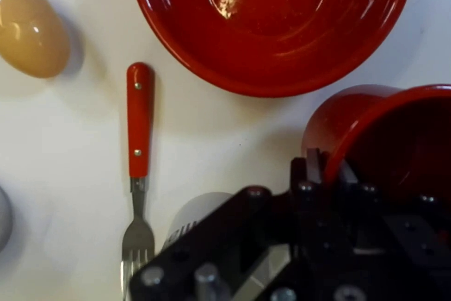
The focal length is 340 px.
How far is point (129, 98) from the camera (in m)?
0.253
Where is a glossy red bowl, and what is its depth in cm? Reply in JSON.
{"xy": [272, 29], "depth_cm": 24.7}
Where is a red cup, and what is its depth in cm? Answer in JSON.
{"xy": [432, 140], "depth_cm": 19.6}
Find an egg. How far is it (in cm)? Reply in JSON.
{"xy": [25, 30], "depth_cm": 21.5}
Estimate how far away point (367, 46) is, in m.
0.201
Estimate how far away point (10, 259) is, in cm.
29.5
